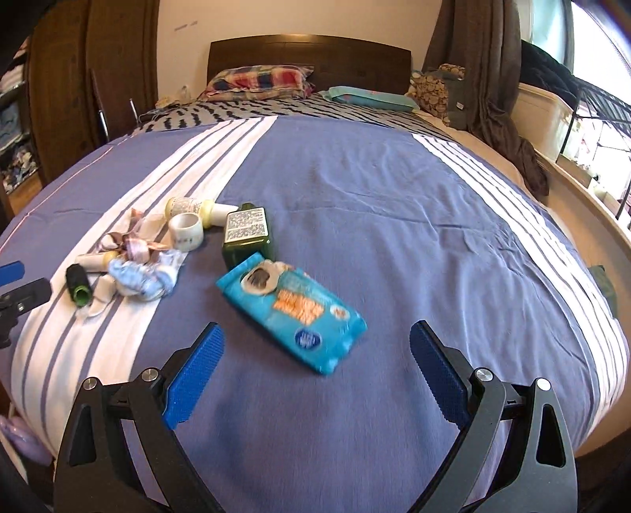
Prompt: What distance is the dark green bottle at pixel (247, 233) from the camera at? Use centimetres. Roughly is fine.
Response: It's about 19 cm away.

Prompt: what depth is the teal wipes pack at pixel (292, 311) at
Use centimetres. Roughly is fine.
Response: Maybe 14 cm.

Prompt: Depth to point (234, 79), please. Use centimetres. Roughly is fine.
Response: Approximately 111 cm.

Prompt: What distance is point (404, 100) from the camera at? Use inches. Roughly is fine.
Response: About 47 in from the camera.

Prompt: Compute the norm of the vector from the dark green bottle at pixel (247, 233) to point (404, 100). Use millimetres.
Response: Estimated: 1504 mm.

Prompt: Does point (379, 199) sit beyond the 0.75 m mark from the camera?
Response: No

